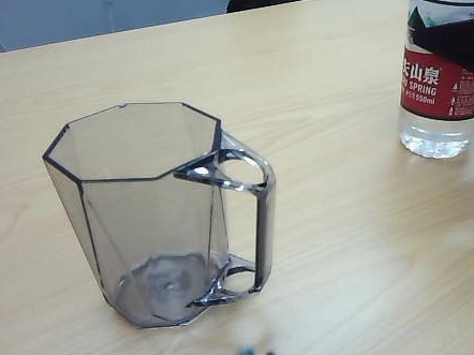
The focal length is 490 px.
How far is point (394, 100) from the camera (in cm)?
51.0
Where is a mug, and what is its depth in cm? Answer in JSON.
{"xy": [158, 217], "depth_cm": 22.3}
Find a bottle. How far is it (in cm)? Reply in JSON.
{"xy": [441, 88], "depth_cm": 37.3}
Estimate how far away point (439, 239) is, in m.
0.33
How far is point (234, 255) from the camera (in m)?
0.29
